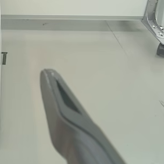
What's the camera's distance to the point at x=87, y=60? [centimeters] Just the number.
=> 99.8
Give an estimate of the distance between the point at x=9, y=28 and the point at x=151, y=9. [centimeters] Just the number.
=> 54.3
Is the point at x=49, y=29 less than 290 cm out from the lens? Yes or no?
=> Yes.
